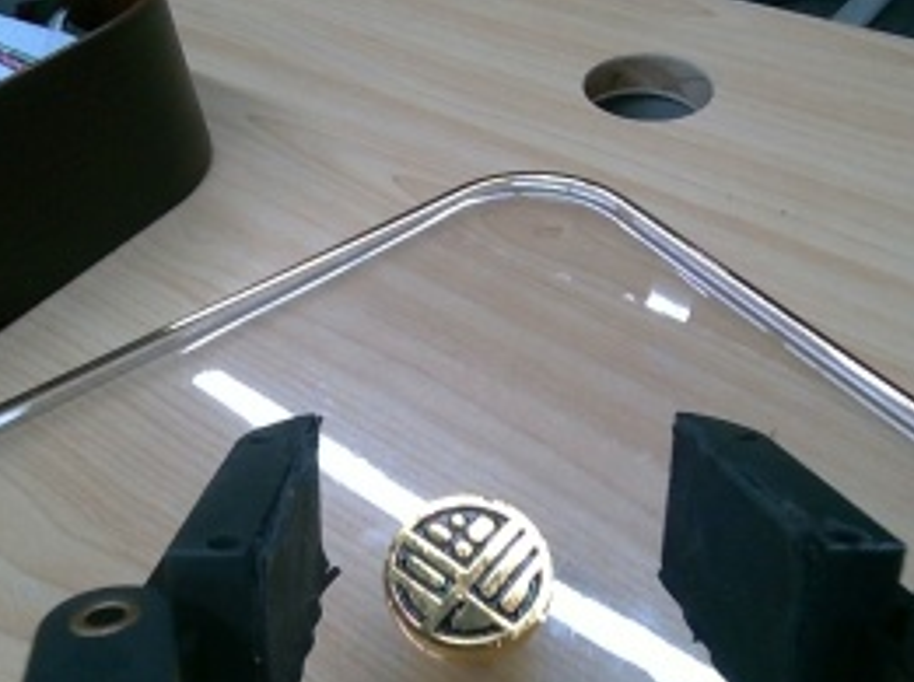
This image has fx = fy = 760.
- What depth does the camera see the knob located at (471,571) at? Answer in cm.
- 14.6 centimeters
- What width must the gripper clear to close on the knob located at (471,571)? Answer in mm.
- 31 millimeters
